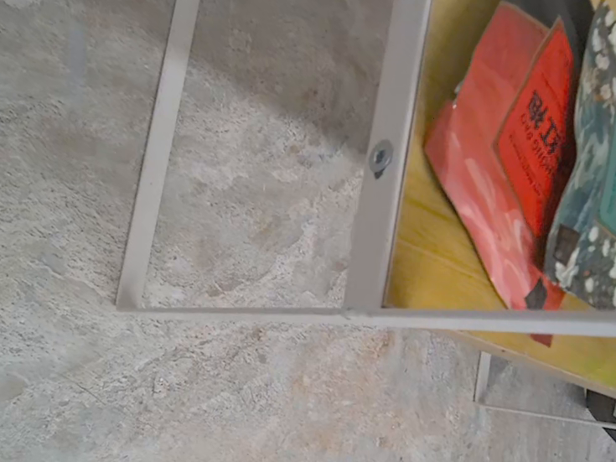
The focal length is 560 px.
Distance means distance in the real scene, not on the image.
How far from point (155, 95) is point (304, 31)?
0.104 m

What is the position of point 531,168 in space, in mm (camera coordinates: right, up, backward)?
(60, 14, -163)

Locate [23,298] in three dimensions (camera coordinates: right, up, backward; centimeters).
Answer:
(-12.1, -2.7, -22.7)

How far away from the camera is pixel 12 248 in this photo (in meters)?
0.227

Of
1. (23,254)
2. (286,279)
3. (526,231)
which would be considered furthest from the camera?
(286,279)

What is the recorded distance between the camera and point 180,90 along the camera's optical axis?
0.283m

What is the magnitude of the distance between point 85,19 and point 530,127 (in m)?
0.196

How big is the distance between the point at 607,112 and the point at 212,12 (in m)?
0.197

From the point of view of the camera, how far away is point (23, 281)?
22.8cm

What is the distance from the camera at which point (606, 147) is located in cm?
17.7

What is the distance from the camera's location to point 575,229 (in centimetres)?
16.9

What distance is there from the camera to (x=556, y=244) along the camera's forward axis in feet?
0.543

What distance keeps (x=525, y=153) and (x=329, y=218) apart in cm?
18.3

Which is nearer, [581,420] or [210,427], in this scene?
[210,427]

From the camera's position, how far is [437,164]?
141 millimetres

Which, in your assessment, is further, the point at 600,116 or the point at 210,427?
the point at 210,427

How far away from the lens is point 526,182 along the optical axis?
0.161 metres

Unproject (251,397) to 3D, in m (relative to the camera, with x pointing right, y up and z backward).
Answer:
(-0.032, -0.085, -0.292)

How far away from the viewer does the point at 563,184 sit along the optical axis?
173mm

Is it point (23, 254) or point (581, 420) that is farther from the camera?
point (581, 420)

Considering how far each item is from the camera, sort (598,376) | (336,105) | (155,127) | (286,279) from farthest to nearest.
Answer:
(336,105)
(286,279)
(155,127)
(598,376)

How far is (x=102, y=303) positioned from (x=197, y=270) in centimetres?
5.1

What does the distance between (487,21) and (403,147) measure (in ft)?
0.152
